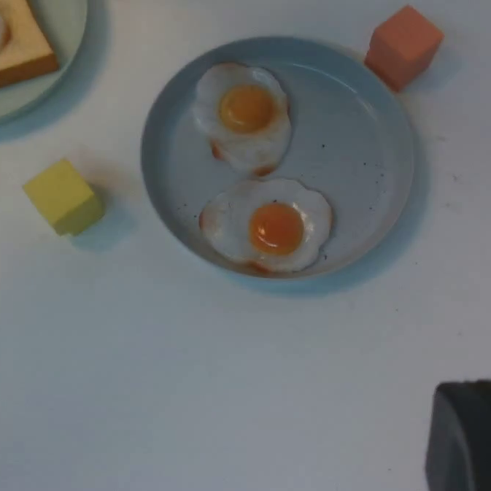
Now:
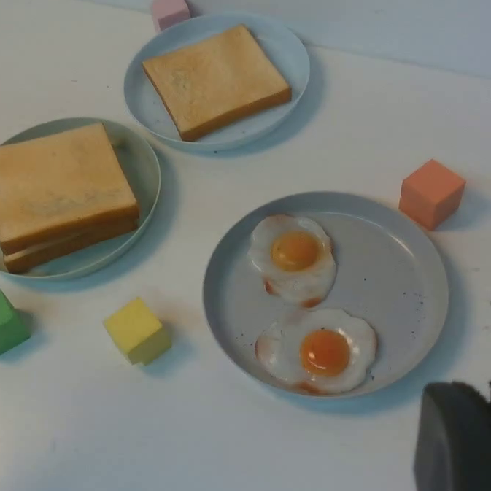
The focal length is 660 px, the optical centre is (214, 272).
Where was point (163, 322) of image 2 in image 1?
[94, 187]
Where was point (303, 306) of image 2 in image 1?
[254, 174]
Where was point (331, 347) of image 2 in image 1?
[284, 223]
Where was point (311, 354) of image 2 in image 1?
[261, 230]
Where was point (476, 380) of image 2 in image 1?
[432, 262]
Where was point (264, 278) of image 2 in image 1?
[211, 140]
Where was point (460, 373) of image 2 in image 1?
[418, 256]
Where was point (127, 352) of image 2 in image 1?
[53, 223]
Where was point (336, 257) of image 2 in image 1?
[293, 119]
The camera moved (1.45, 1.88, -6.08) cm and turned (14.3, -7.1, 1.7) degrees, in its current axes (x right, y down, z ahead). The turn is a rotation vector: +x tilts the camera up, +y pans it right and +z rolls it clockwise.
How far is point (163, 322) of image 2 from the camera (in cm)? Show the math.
Match in image 1: (94, 187)
Lens distortion: small
With the camera's turn undone = (94, 187) rotated by (-14.3, 7.1, -1.7) degrees = (177, 355)
Parallax in y = 355 − 322 = 33 px
Pixels from centre = 355 − 272 = 83 px
Depth = (focal length × move down − pixels from centre × move ahead) ÷ parallax = (660 × 1.88 − 83 × (-6.08)) ÷ 33 = (1240.8 − (-504.64)) ÷ 33 = 1745.44 ÷ 33 = 52.9 cm
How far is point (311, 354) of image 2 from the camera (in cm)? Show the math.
Match in image 1: (261, 230)
Lens distortion: small
With the camera's turn undone = (261, 230) rotated by (-14.3, 7.1, -1.7) degrees = (347, 394)
Parallax in y = 394 − 354 = 40 px
Pixels from centre = 394 − 272 = 122 px
Depth = (focal length × move down − pixels from centre × move ahead) ÷ parallax = (660 × 1.88 − 122 × (-6.08)) ÷ 40 = (1240.8 − (-741.76)) ÷ 40 = 1982.56 ÷ 40 = 49.6 cm
